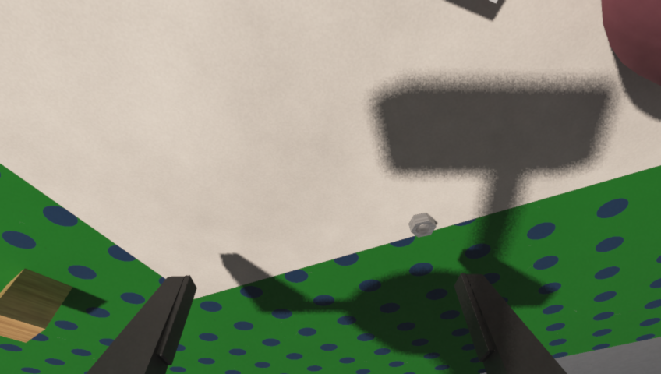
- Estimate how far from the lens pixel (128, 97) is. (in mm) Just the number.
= 97
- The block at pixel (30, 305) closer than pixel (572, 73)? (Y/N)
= N
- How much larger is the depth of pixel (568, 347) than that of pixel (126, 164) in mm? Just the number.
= 129
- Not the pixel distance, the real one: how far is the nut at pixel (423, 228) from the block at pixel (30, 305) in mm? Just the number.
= 189
